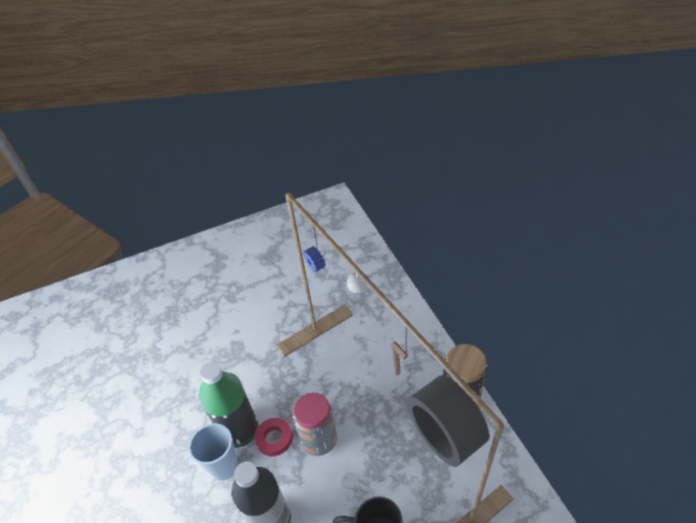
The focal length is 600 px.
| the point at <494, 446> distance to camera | 0.687 m |
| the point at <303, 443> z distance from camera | 1.008 m |
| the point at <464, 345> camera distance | 0.993 m |
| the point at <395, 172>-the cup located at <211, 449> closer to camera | the cup located at <211, 449> |
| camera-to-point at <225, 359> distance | 1.171 m |
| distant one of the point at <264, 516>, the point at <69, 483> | the point at <69, 483> |
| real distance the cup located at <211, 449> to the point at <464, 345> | 0.457 m |
